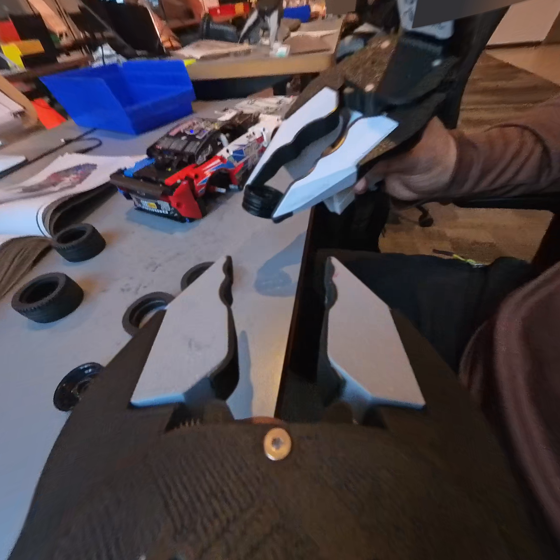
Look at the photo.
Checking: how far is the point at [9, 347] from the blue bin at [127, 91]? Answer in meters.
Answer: Around 0.850 m.
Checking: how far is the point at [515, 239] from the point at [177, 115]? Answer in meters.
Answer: Around 1.544 m.
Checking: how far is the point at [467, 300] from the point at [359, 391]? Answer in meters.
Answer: Around 0.279 m.
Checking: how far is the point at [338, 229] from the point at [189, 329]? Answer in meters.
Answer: Around 0.945 m.
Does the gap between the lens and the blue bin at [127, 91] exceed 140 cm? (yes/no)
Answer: No.
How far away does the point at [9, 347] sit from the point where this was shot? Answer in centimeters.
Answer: Around 19.4 cm.
